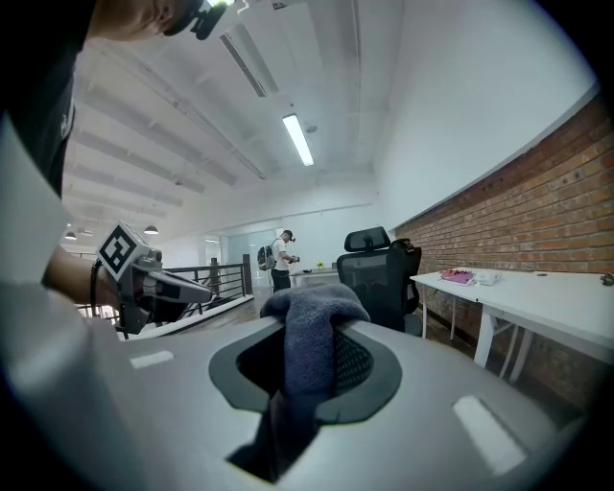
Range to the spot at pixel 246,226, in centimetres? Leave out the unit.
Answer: 407.9
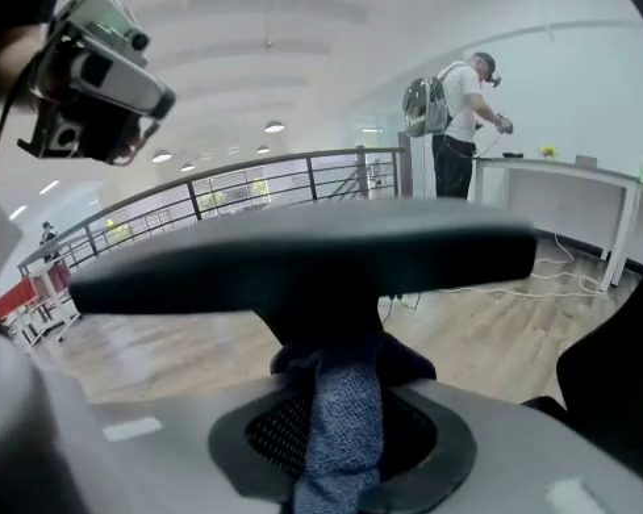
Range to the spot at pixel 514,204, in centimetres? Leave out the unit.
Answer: 147.8
